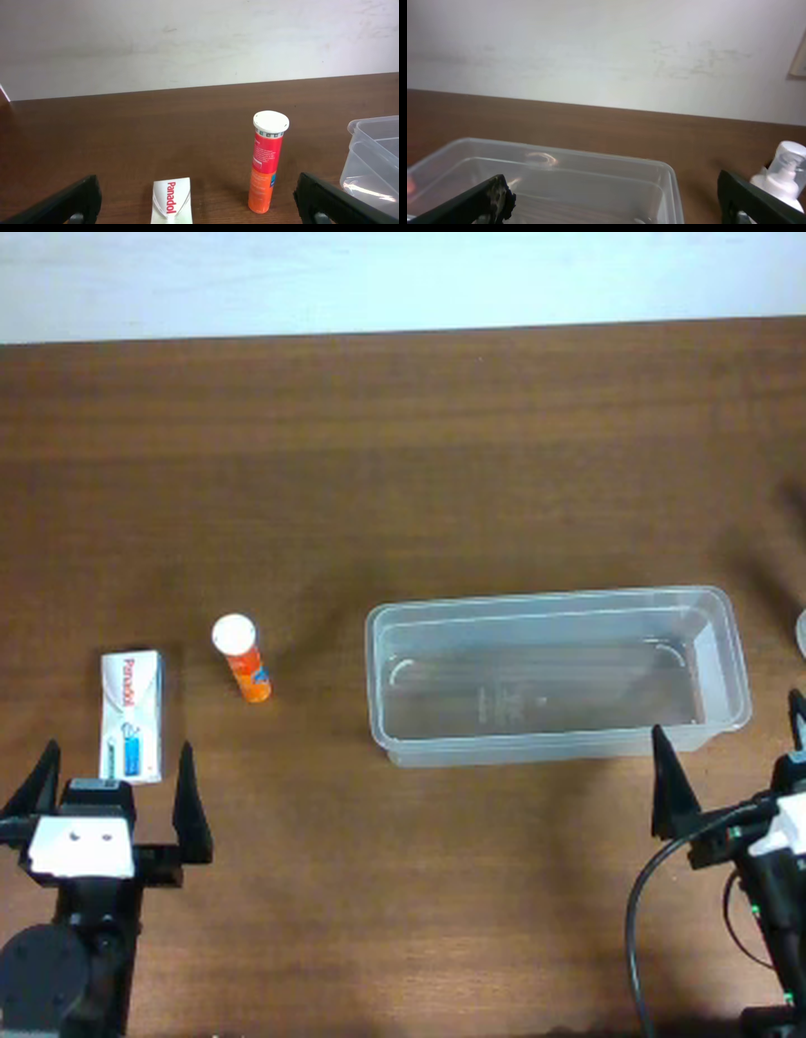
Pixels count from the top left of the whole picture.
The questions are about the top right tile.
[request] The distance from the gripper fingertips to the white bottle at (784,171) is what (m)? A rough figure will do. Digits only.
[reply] 0.22
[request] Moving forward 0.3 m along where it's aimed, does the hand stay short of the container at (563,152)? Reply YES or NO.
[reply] NO
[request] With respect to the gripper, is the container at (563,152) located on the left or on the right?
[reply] left
